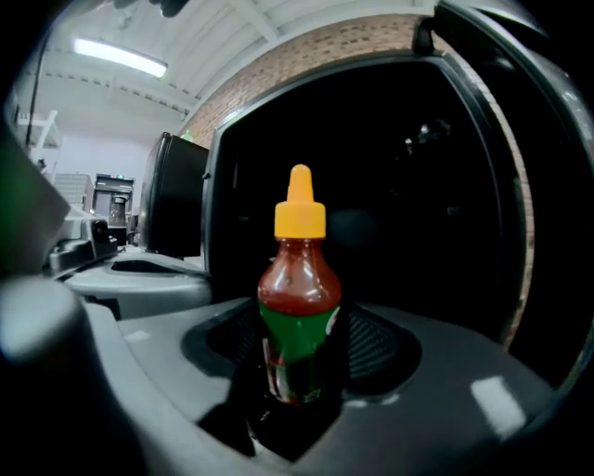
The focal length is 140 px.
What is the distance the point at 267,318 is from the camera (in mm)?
73

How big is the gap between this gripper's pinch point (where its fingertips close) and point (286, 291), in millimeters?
44

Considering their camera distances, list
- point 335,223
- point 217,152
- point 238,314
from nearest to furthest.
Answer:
point 238,314, point 217,152, point 335,223

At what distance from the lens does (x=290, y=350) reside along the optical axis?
0.229ft

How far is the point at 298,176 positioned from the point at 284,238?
0.129 feet

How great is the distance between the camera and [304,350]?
69 millimetres

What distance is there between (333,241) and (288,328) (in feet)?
1.217

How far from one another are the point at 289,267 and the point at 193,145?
0.714 meters

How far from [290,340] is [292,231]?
0.063 m

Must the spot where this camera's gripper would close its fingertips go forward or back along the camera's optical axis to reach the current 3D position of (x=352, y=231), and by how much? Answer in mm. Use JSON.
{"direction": "forward", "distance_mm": 284}

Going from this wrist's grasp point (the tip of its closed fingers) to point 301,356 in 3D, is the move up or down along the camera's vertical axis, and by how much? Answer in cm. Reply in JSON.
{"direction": "down", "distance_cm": 2.3}

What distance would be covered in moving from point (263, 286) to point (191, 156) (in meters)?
0.679

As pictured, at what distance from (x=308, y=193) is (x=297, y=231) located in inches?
0.97

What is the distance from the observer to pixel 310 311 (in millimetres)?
64

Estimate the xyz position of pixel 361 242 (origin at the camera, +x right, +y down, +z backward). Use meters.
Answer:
(0.180, 0.027, -0.377)

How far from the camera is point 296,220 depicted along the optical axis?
74 mm

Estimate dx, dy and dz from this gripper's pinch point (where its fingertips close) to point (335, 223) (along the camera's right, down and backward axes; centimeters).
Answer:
(12.0, -8.1, -31.0)

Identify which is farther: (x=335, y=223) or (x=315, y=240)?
(x=335, y=223)

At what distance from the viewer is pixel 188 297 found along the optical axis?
64 mm

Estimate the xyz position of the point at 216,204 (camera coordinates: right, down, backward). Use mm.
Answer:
(-130, -44, -202)

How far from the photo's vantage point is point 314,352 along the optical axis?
0.231 feet

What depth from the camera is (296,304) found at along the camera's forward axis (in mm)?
65

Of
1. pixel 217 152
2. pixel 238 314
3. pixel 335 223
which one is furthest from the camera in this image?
pixel 335 223

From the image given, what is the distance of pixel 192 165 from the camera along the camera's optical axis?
47.6cm

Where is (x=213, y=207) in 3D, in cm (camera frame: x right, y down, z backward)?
(-13.2, -3.9, -19.8)

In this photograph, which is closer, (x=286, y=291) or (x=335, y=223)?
(x=286, y=291)
